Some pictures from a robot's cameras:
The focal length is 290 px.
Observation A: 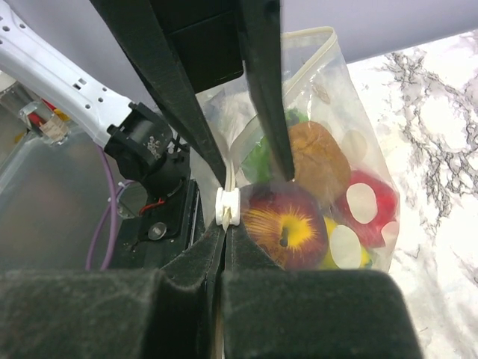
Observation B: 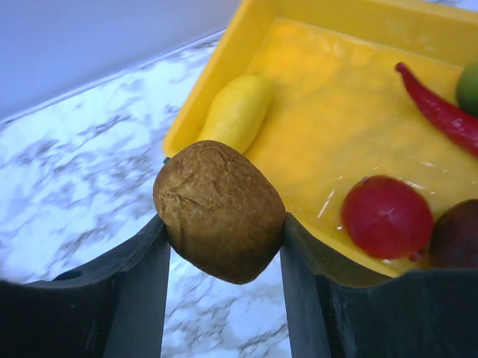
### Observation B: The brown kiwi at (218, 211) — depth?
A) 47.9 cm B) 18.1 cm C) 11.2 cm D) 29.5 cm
C

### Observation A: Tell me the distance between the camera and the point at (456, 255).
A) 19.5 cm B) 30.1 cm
B

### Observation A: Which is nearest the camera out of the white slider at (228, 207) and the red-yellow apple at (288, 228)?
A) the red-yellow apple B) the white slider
B

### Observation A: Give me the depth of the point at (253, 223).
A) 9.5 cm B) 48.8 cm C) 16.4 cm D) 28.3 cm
C

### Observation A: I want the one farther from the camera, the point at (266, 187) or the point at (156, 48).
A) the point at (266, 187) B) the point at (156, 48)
A

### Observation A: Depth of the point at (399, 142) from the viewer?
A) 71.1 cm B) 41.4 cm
B

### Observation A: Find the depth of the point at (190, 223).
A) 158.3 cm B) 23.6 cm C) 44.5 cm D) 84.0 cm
C

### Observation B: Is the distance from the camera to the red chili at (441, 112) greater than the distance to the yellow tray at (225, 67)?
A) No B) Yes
A

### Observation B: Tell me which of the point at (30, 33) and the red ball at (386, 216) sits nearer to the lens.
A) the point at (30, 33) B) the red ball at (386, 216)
B

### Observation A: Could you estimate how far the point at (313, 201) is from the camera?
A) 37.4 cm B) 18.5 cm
B

